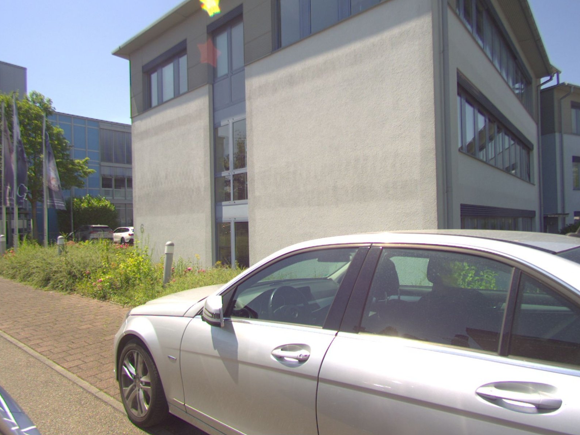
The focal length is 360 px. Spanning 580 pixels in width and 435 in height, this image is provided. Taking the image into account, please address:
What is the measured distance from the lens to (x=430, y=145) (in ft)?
24.5

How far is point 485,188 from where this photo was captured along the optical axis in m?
10.3

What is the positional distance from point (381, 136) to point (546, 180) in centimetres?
1829

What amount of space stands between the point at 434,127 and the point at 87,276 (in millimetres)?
8299

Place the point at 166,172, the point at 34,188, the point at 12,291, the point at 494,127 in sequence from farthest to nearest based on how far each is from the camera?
the point at 34,188 > the point at 166,172 > the point at 494,127 > the point at 12,291

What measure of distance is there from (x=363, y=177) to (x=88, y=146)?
113 feet

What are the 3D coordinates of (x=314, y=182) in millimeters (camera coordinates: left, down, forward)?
(-629, -884, 9470)

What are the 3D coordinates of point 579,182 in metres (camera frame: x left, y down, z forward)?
(-17.38, -2.02, 21.88)

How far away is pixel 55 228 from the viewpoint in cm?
3271

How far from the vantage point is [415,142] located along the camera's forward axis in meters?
7.69

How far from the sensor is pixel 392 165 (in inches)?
317

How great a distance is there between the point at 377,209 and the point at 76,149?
34.7m

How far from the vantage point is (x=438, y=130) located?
7.49 metres

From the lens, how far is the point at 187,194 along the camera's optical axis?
43.5ft

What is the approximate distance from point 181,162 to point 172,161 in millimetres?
606

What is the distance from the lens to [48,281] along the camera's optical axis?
877 centimetres

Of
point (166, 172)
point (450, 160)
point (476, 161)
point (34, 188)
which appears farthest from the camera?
point (34, 188)

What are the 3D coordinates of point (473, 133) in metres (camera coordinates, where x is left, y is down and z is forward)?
(-5.23, -2.34, 10.37)

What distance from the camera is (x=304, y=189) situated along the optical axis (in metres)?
9.66

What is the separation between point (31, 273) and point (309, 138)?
808 centimetres

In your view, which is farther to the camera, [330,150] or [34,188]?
[34,188]

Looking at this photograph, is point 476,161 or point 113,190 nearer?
point 476,161
